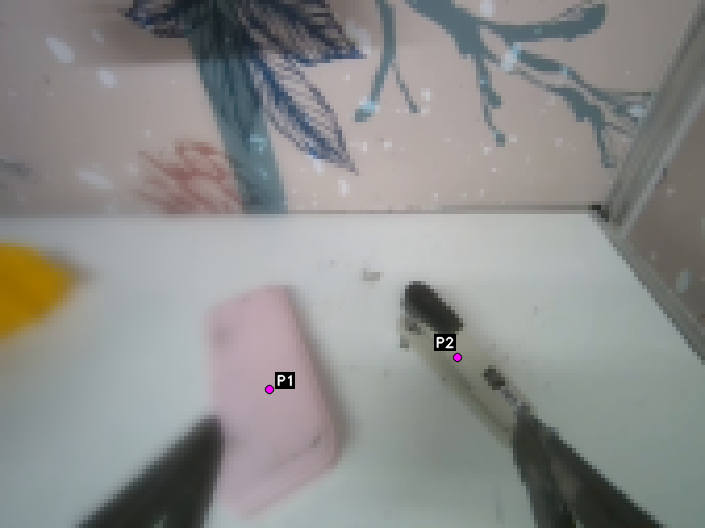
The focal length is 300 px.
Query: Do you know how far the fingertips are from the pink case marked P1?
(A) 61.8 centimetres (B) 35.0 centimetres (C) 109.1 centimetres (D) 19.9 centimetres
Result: D
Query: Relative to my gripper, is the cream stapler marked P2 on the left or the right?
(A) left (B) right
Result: B
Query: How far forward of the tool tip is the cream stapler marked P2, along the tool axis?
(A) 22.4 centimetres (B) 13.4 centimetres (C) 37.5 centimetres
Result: B
